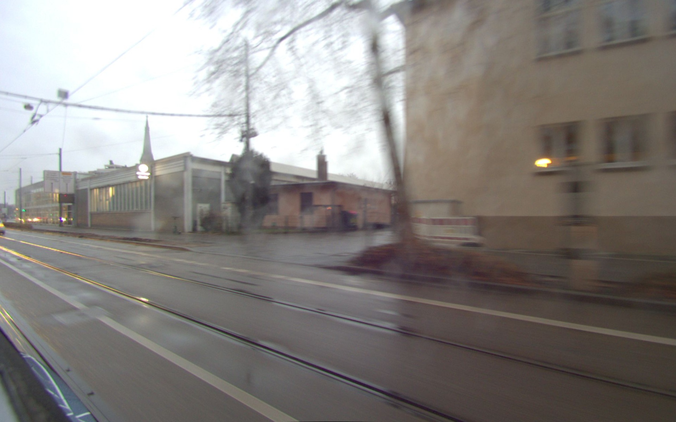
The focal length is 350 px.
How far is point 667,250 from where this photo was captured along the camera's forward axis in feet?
33.4

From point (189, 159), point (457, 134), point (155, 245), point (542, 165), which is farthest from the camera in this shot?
point (189, 159)

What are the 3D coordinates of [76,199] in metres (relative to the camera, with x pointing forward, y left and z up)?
(45.23, 33.00, 1.32)

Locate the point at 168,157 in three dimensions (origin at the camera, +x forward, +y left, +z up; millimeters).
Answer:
(28144, 13164, 4077)

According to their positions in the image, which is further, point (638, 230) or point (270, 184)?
point (270, 184)

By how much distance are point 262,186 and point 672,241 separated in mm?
19629

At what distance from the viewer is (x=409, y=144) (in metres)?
21.8

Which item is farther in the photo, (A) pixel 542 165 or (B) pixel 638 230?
(A) pixel 542 165

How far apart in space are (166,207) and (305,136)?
20.2m

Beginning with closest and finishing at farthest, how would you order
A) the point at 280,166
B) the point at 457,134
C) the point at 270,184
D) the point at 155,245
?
1. the point at 155,245
2. the point at 457,134
3. the point at 270,184
4. the point at 280,166

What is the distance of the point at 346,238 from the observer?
1770 centimetres

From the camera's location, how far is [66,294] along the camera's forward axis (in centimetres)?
4293

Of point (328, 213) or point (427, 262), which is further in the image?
point (328, 213)

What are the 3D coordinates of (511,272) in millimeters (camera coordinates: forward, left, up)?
(7051, -3594, -1222)

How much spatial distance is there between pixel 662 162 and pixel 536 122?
3.54 m

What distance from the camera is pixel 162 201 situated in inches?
1139

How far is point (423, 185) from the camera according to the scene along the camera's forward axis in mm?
21379

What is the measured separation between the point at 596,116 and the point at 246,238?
632 inches

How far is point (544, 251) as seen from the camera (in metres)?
11.6

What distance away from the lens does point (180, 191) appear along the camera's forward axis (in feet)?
87.8

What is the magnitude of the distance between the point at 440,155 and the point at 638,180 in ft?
35.9

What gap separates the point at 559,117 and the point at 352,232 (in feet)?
45.8

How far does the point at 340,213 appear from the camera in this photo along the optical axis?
24214 mm
